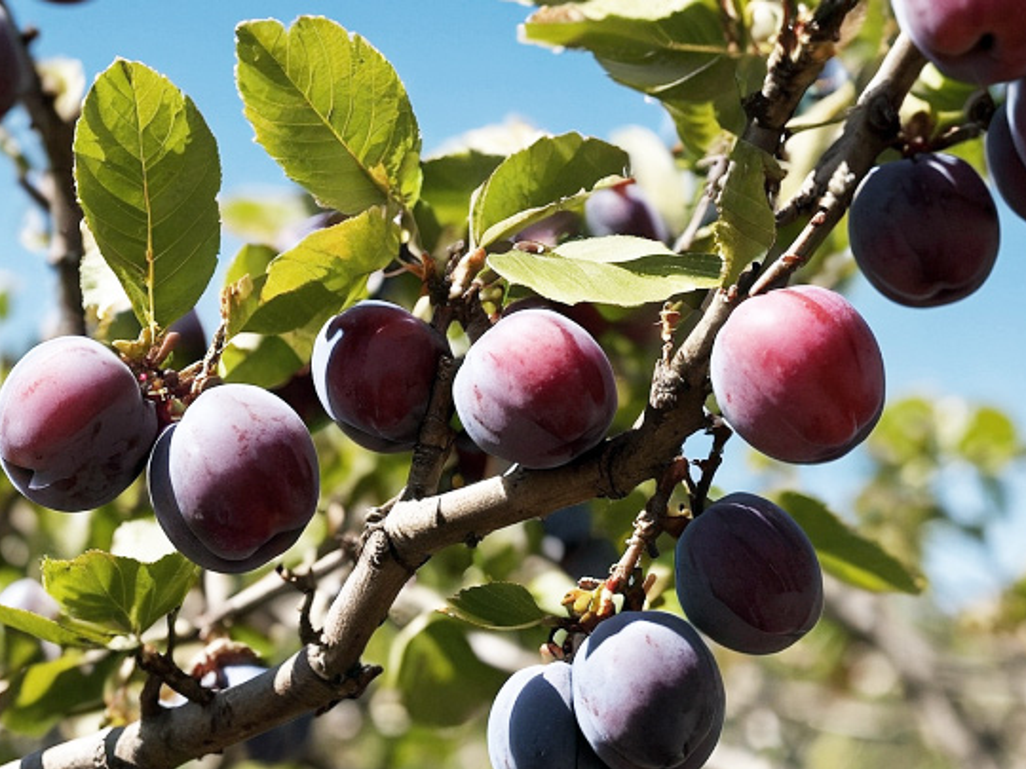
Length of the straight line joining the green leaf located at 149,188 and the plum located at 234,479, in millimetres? Somewhere around 93 millimetres.
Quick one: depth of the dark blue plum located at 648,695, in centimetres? Roughly 47 centimetres from the viewpoint.
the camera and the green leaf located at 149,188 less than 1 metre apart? yes
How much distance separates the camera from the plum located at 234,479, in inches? It's 18 inches away.
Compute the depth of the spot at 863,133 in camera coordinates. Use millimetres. Its depth is about 499 millimetres.
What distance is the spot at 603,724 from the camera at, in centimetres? Depth: 48 centimetres.
